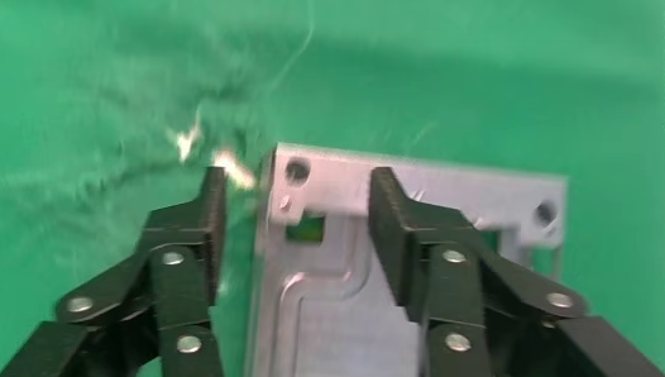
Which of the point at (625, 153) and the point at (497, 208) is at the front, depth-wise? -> the point at (497, 208)
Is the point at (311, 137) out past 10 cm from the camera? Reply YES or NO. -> YES
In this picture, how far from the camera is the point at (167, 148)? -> approximately 20.0 cm
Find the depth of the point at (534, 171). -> approximately 24.6 cm
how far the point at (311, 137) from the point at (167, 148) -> approximately 5.6 cm
